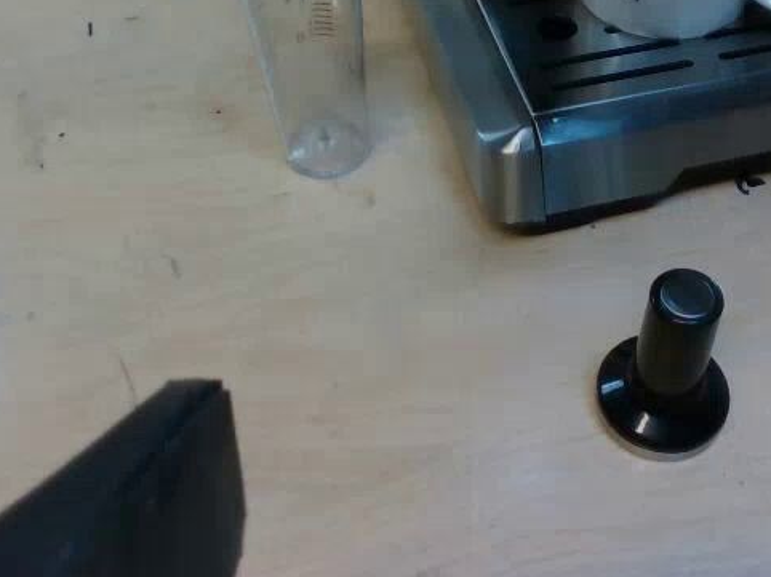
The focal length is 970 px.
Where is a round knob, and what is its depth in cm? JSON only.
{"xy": [687, 299], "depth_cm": 32.1}
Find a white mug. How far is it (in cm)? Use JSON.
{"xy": [650, 3], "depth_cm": 41.7}
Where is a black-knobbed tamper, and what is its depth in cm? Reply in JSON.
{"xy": [661, 387], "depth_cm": 34.6}
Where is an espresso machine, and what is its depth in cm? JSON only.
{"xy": [579, 117], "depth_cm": 39.7}
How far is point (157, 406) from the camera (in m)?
0.105
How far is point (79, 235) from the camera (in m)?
0.423
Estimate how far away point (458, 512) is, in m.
0.342
